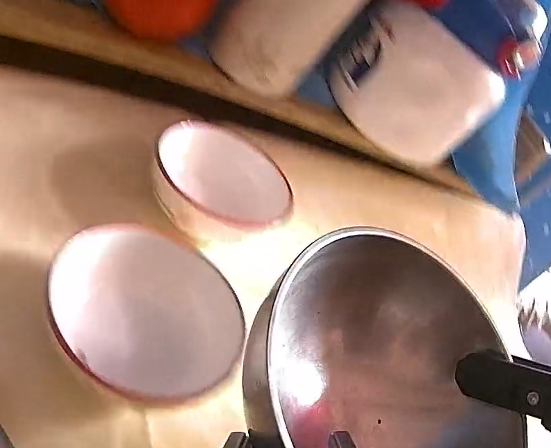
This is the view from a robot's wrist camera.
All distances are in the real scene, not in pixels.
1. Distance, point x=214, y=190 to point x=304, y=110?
Roughly 83mm.
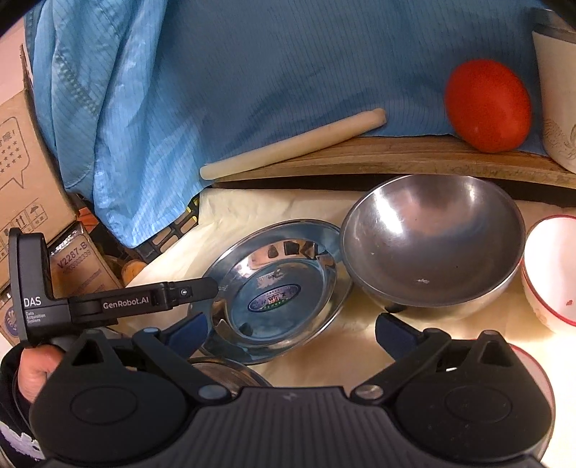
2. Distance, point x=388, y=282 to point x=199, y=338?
Roughly 121mm.
